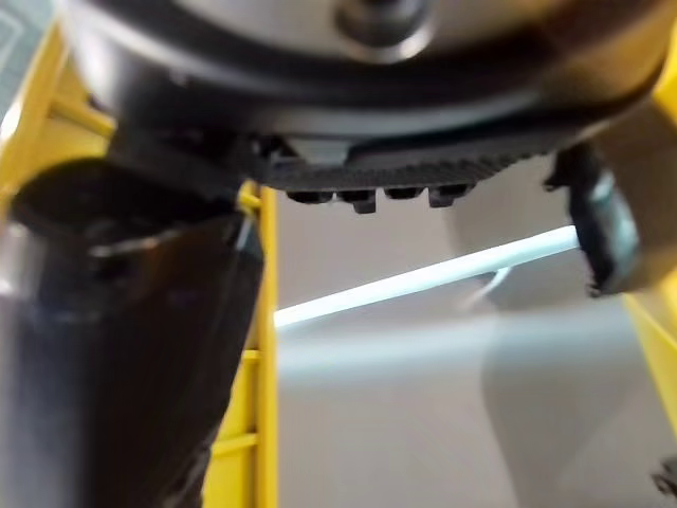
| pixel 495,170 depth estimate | 0.07 metres |
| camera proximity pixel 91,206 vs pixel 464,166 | Pixel 91,206 |
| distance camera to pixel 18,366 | 0.05 metres |
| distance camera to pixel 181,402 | 0.06 metres |
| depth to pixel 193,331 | 0.06 metres |
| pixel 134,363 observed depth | 0.05 metres |
